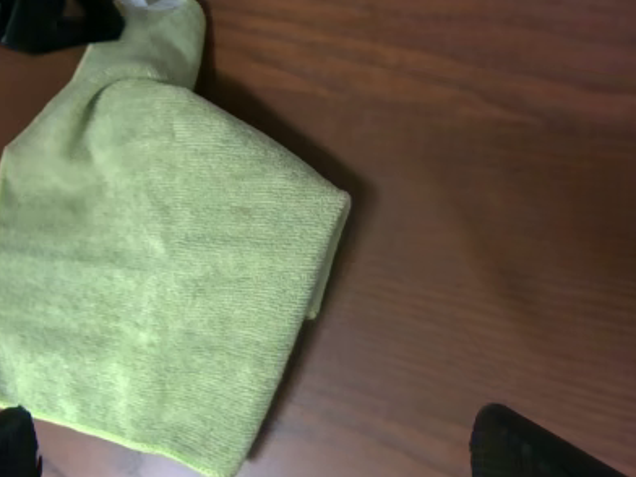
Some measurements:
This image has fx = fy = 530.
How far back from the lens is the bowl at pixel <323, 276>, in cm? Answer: I don't see the bowl anywhere in the frame.
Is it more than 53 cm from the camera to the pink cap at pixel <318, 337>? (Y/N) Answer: I can't spot any pink cap.
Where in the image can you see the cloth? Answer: <156, 257>
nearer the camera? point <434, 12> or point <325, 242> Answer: Pretty sure it's point <325, 242>.
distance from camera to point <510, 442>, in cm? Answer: Depth: 8.3 cm.
